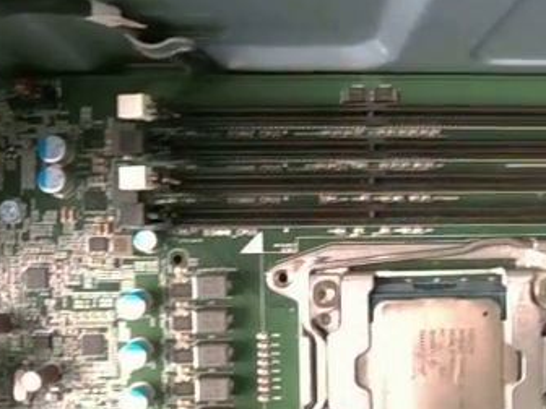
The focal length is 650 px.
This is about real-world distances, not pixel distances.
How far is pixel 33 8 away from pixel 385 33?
8.9 centimetres

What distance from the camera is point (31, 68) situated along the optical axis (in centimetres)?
20.6

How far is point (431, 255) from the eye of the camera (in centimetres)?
19.8

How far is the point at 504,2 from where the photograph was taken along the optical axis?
0.15 meters

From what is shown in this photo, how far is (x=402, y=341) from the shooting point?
0.19 metres

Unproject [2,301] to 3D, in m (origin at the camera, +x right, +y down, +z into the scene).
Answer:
(-0.084, 0.030, 0.207)

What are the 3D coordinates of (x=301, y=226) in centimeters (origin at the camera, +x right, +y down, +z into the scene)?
(0.9, 0.7, 20.3)

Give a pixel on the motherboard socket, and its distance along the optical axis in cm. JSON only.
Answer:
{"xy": [309, 362], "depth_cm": 19.7}

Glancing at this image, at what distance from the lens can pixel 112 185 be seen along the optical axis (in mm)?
197

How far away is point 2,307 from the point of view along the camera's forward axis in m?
0.21

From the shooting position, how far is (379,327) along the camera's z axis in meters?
0.19

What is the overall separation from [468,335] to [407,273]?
0.088 feet

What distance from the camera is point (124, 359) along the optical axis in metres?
0.20

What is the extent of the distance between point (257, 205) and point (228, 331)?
40mm

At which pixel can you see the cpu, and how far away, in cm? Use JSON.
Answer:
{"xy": [436, 365], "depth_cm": 19.1}

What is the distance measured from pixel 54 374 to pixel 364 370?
95 mm
